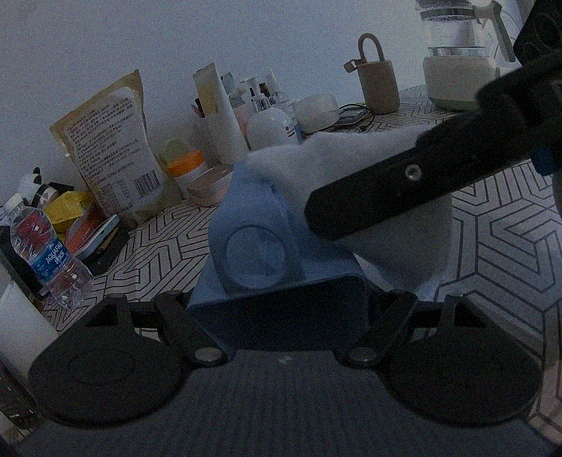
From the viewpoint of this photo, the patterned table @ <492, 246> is 6.4 inches away.
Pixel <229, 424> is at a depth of 1.5 inches.
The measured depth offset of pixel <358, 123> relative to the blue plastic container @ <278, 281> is 15.3 inches.
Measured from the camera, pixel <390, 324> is 3.0 inches away.
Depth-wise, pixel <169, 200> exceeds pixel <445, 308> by 12.6 inches.
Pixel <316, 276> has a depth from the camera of 3.8 inches.
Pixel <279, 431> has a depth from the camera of 1.5 inches.
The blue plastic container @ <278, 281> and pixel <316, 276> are 0.6 inches apart.
